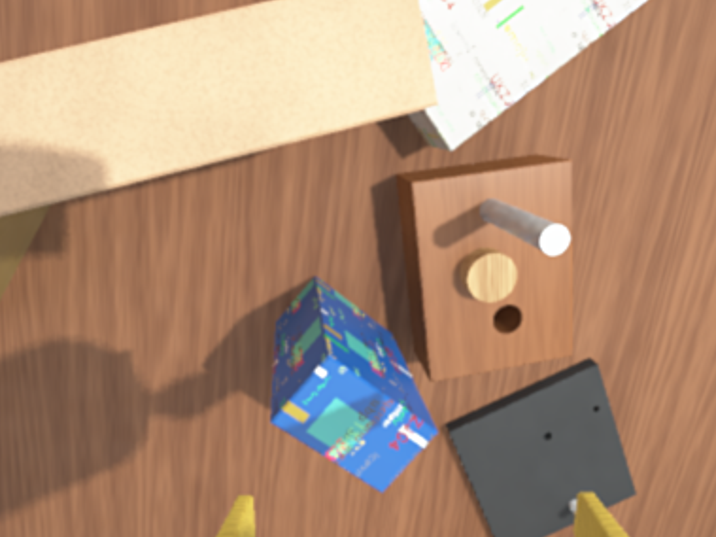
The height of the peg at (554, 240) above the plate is 6 centimetres.
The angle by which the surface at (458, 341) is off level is 0°.
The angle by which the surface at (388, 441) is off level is 0°.
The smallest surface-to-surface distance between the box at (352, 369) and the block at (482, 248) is 1 centimetre.
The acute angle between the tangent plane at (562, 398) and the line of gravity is 90°.
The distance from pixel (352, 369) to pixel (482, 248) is 9 centimetres.
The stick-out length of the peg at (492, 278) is 1 centimetre.
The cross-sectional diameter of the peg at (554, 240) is 1 centimetre.
